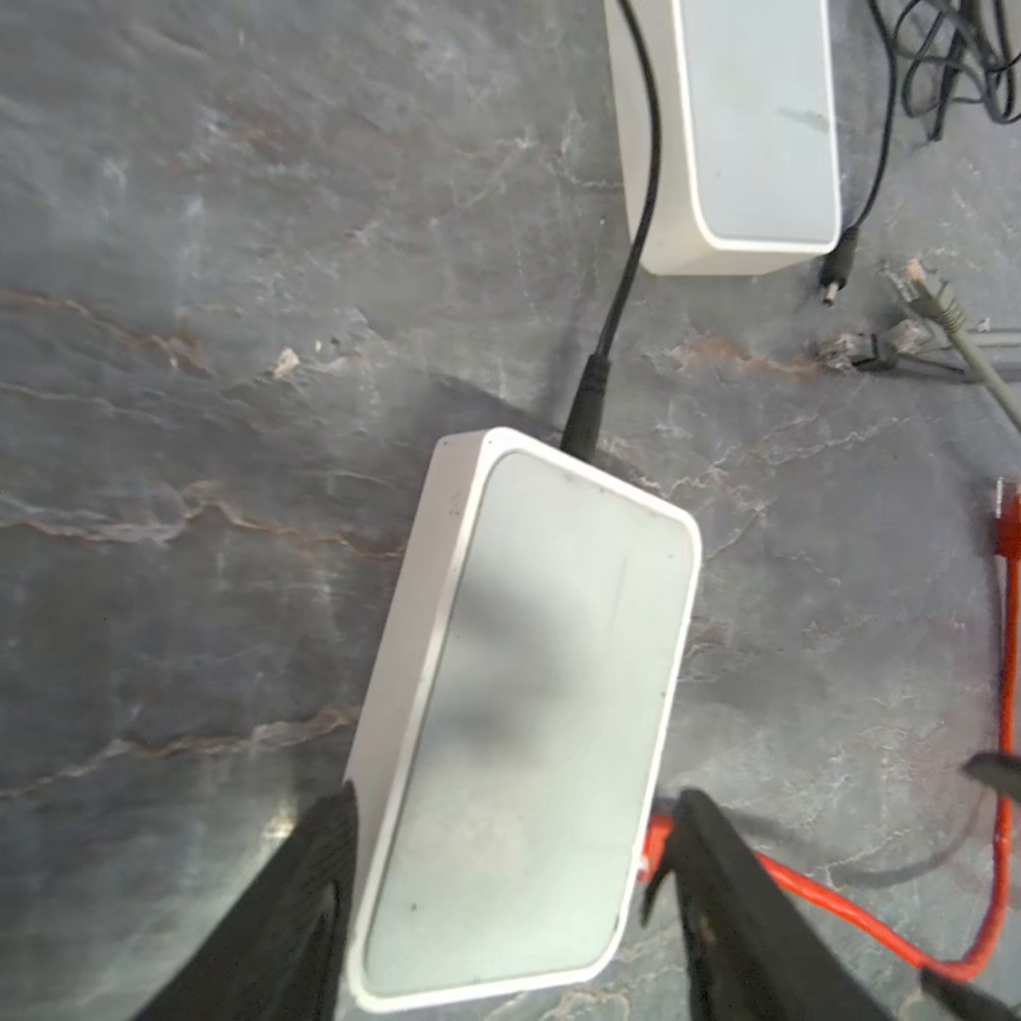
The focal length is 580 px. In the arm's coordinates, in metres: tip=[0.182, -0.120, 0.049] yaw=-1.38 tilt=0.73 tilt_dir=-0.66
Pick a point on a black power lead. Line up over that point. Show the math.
Black power lead: pixel (585, 415)
Going straight down, the gripper lands at: (442, 788)
Gap right in the image ≈ 0.041 m
Gap up in the image ≈ 0.070 m
Image right, in the arm's axes = (cos(yaw), sin(yaw)) = (cos(-1.38), sin(-1.38)) = (0.190, -0.982)
Image up, in the arm's axes = (-sin(yaw), cos(yaw)) = (0.982, 0.190)
Move = gap right * image right + gap up * image up = 0.041 * (0.190, -0.982) + 0.070 * (0.982, 0.190) = (0.077, -0.027) m
Goal = tip + move = (0.182, -0.120) + (0.077, -0.027) = (0.259, -0.147) m
Distance to move = sqrt(0.077^2 + (-0.027)^2) = 0.082 m
Already lined up (within 0.02 m)? 0.082 >= 0.02, so no
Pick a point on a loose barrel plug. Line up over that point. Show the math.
Loose barrel plug: pixel (836, 283)
Going straight down, the gripper lands at: (442, 788)
Gap right in the image ≈ 0.165 m
Gap up in the image ≈ 0.123 m
Image right, in the arm's axes = (cos(yaw), sin(yaw)) = (cos(-1.38), sin(-1.38)) = (0.190, -0.982)
Image up, in the arm's axes = (-sin(yaw), cos(yaw)) = (0.982, 0.190)
Move = gap right * image right + gap up * image up = 0.165 * (0.190, -0.982) + 0.123 * (0.982, 0.190) = (0.152, -0.139) m
Goal = tip + move = (0.182, -0.120) + (0.152, -0.139) = (0.334, -0.259) m
Distance to move = sqrt(0.152^2 + (-0.139)^2) = 0.206 m
Already lined up (within 0.02 m)? 0.206 >= 0.02, so no
